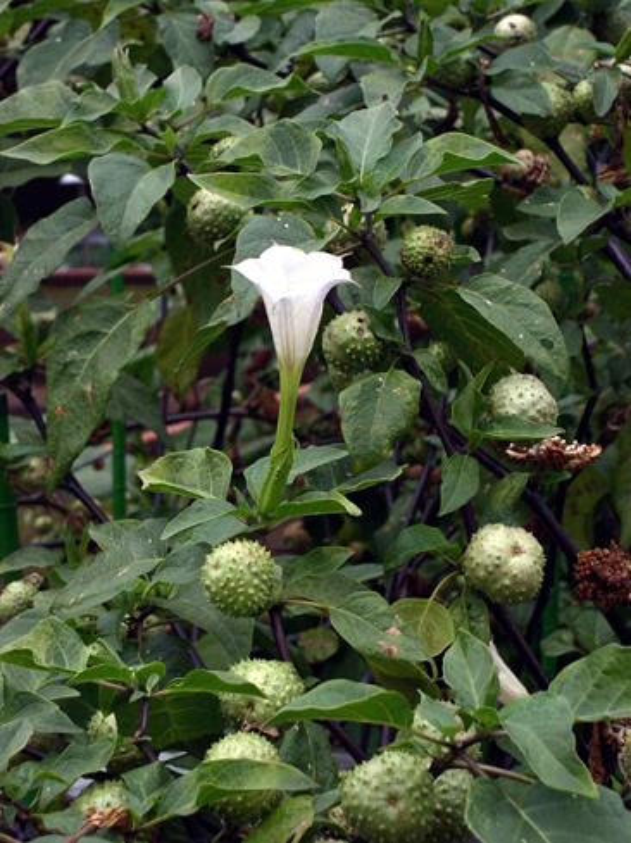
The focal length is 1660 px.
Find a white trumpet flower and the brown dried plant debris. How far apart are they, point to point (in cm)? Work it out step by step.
White trumpet flower: pixel (292, 337), depth ≈ 74.2 cm
Brown dried plant debris: pixel (556, 454), depth ≈ 79.7 cm
Offset in the image plane ≈ 13.6 cm
Depth offset = 79.7 - 74.2 = 5.5 cm
Straight-line distance = √(offset in the image plane² + depth offset²) = √(13.6² + 5.5²) = 14.7 cm
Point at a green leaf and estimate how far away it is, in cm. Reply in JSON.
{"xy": [87, 373], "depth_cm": 91.6}
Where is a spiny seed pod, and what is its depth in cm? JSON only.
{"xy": [254, 797], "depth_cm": 67.5}
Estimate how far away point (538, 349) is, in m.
0.807
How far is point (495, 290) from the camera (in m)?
0.821
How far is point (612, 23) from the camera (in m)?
1.048
